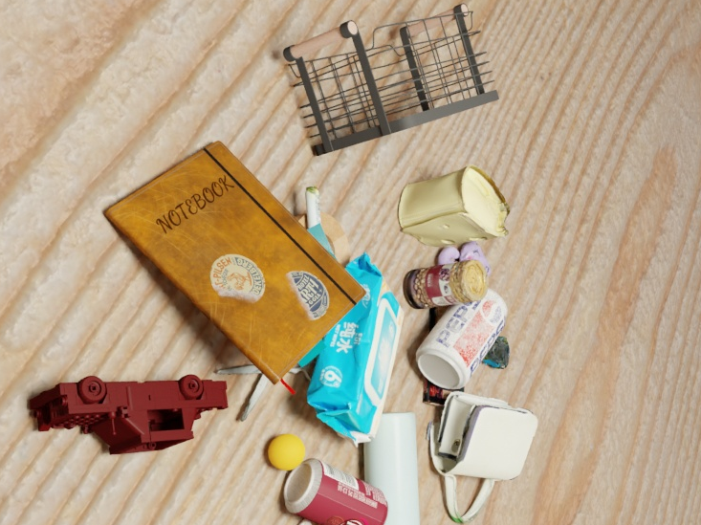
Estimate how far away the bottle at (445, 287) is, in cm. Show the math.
Endpoints: (403, 290), (487, 277)
True size ~ 11.3 cm
Size in pixels = sqrt((487 - 403)**2 + (290 - 277)**2) = 85 px
Focal length ~ 880 px
Distance = focal length * true size / size in pixels = 880 * 11.3 / 85 = 117.0 cm
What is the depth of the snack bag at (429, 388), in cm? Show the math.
Endpoints: (444, 309), (437, 404)
True size ~ 13.4 cm
Size in pixels = sqrt((444 - 437)**2 + (404 - 309)**2) = 95 px
Distance = focal length * true size / size in pixels = 880 * 13.4 / 95 = 124.1 cm
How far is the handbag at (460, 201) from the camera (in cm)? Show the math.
Endpoints: (397, 206), (508, 206)
True size ~ 15.1 cm
Size in pixels = 508 - 397 = 111 px
Distance = focal length * true size / size in pixels = 880 * 15.1 / 111 = 119.7 cm
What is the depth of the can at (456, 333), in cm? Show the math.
Endpoints: (492, 290), (431, 383)
True size ~ 15.0 cm
Size in pixels = sqrt((492 - 431)**2 + (383 - 290)**2) = 111 px
Distance = focal length * true size / size in pixels = 880 * 15.0 / 111 = 118.9 cm
